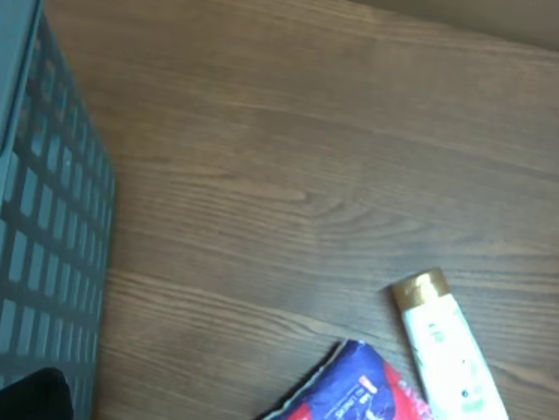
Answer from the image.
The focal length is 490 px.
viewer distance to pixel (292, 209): 0.500 meters
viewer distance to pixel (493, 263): 0.477 meters
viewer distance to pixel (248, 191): 0.507 meters
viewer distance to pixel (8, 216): 0.253 meters
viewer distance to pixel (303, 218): 0.497 meters
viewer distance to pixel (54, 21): 0.583 meters
